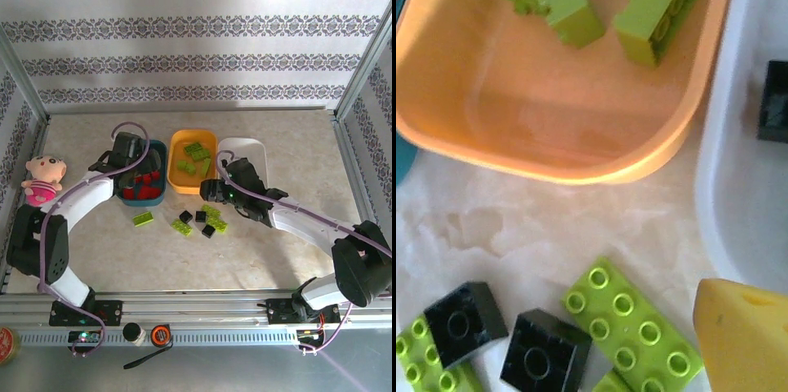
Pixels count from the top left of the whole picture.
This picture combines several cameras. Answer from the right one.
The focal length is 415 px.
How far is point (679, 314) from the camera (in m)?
0.189
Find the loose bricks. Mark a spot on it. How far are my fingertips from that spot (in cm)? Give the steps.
Where the fingertips would meet: at (544, 300), depth ~ 9.3 cm
Loose bricks: at (630, 318), depth ~ 18.6 cm
Forward = object depth - fingertip depth = 18.6 - 9.3 = 9.3 cm
Right of the fingertips ~ 4.0 cm
Down from the fingertips ~ 4.4 cm
Distance = sqrt(forward**2 + right**2 + down**2) = sqrt(9.3**2 + 4.0**2 + 4.4**2) = 11.0 cm
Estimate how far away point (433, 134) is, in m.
0.209
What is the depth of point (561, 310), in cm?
21.1
